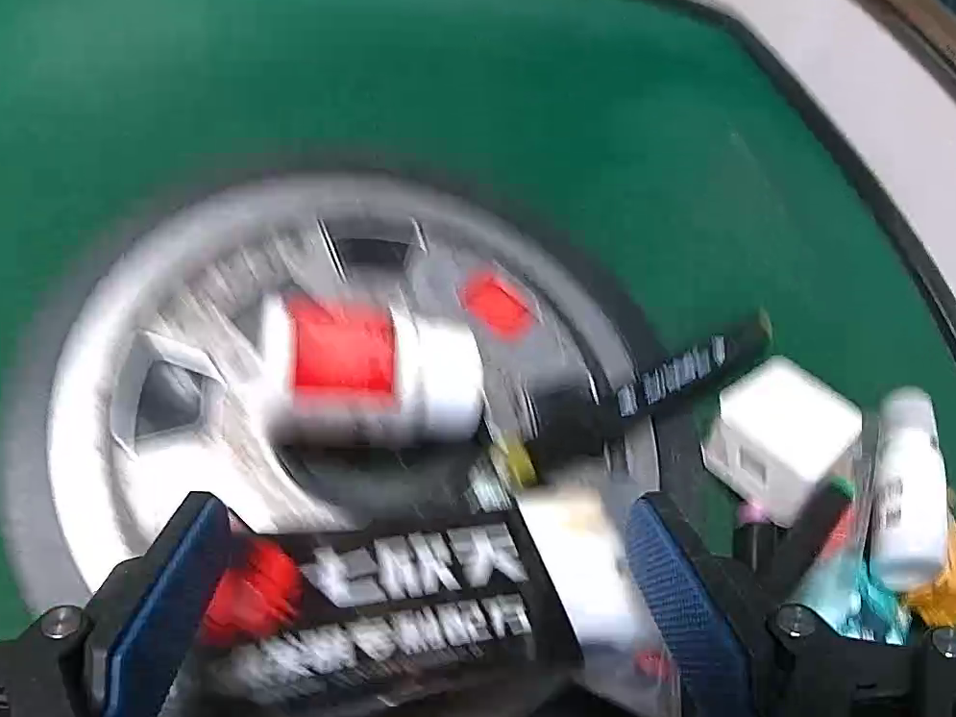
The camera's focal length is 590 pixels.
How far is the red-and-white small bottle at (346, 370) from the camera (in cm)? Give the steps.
True size ≈ 5.6 cm
Edges: (262, 363), (482, 383)
Apparent size = √((482 - 262)² + (383 - 363)²) = 221 px
Depth = focal length × true size / apparent size = 590 × 5.6 / 221 = 15.0 cm
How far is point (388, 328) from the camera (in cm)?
14.7
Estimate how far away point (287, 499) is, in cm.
14.7
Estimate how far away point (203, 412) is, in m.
0.154
